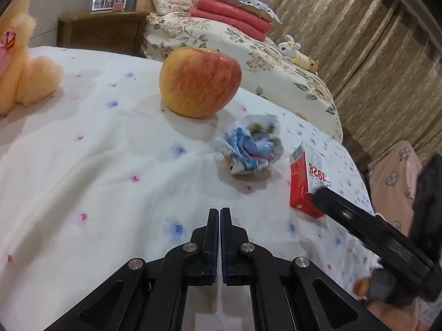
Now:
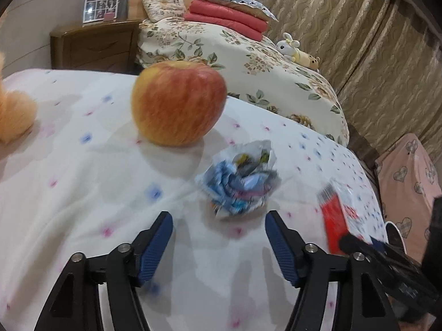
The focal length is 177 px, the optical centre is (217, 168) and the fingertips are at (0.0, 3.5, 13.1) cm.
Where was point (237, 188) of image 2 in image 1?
[248, 151]
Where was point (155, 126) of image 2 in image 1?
[184, 95]
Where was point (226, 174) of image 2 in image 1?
[240, 138]
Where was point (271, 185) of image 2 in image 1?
[275, 153]
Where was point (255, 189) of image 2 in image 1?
[262, 153]
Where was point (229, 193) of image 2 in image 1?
[242, 152]
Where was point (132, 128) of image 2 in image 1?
[155, 100]
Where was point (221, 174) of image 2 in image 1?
[237, 137]
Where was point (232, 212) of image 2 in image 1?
[247, 165]
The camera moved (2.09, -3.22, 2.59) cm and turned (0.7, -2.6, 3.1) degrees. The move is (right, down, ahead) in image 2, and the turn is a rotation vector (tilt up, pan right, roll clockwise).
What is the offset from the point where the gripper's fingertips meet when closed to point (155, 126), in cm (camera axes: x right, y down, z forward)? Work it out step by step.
In image 1: (184, 95)
Lens distortion: small
Without the rotation = (184, 95) rotated by (-0.7, 2.6, -3.1) degrees = (189, 100)
Disparity in x = 189 − 155 = 34 px
Pixels from centre = 189 − 217 = -28 px
Depth = (focal length × move right − pixels from centre × move ahead) ÷ disparity = (177 × 2.09 − (-28) × 2.59) ÷ 34 = (369.93 − (-72.52)) ÷ 34 = 442.45 ÷ 34 = 13.0 cm
Right of the camera ≈ -4.9 cm
Down from the camera ≈ -3.3 cm
From the fingertips = (right, down, depth) − fingertips = (-4.9, -3.3, 13.0) − (0.0, 3.5, 13.1) = (-4.9, -6.8, -0.1) cm
Between the fingers? no
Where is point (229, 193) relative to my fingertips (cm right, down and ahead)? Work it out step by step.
In image 1: (242, 152)
Lens distortion: small
Without the rotation = (242, 152) rotated by (-0.7, 2.6, -3.1) degrees = (249, 153)
Disparity in y = 153 − 193 = -40 px
Pixels from centre = 153 − 168 = -15 px
Depth = (focal length × move down − pixels from centre × move ahead) ÷ disparity = (177 × (-3.22) − (-15) × 2.59) ÷ (-40) = (-569.94 − (-38.85)) ÷ (-40) = -531.09 ÷ (-40) = 13.3 cm
Right of the camera = (x − centre x) × depth ÷ focal length = (229 − 217) × 13.3 ÷ 177 = 0.9 cm
Down from the camera = (y − centre y) × depth ÷ focal length = (193 − 168) × 13.3 ÷ 177 = 1.9 cm
From the fingertips = (right, down, depth) − fingertips = (0.9, 1.9, 13.3) − (0.0, 3.5, 13.1) = (0.9, -1.6, 0.2) cm
Between the fingers? maybe
